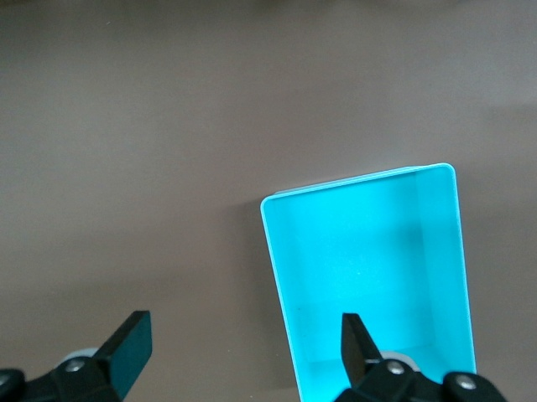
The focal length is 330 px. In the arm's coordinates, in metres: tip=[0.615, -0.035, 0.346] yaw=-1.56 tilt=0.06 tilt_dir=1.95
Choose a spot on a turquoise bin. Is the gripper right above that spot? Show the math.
Turquoise bin: pixel (367, 244)
Going straight down, the gripper lands at: (273, 214)
Error right in the picture: about 0.147 m
Error up in the picture: about -0.058 m
Picture right, in the arm's axes = (cos(yaw), sin(yaw)) = (cos(-1.56), sin(-1.56)) = (0.011, -1.000)
Picture up, in the arm's axes = (-sin(yaw), cos(yaw)) = (1.000, 0.011)
Move = error right * picture right + error up * picture up = 0.147 * (0.011, -1.000) + (-0.058) * (1.000, 0.011) = (-0.056, -0.148) m
New position = tip + move = (0.615, -0.035) + (-0.056, -0.148) = (0.559, -0.183) m
Distance to move = sqrt((-0.056)^2 + (-0.148)^2) = 0.158 m
Lined up (within 0.02 m)? 0.158 >= 0.02, so no
